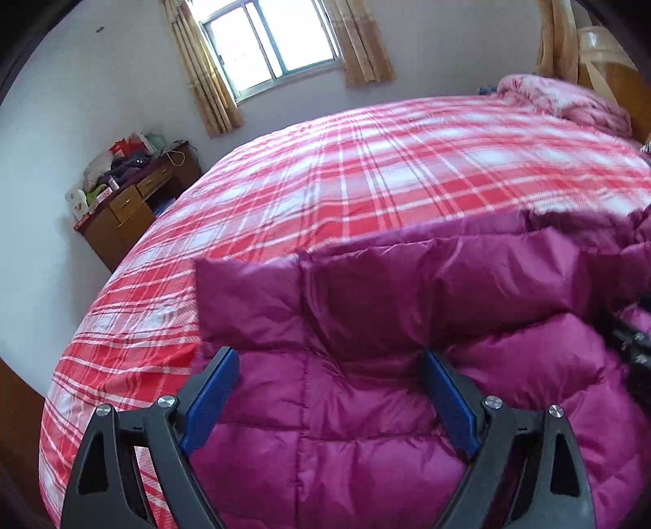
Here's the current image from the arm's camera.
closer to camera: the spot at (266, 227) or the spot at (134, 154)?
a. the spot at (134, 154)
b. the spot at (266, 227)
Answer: b
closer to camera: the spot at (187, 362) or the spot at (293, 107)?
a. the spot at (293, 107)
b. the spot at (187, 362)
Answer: b
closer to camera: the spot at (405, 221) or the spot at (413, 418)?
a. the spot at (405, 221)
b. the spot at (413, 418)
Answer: b
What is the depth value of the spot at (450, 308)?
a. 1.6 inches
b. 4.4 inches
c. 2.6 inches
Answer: b
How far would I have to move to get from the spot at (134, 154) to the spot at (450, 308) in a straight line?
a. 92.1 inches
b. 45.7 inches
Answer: a
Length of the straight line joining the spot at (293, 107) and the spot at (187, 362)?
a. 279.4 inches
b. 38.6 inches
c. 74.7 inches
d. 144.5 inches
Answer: c
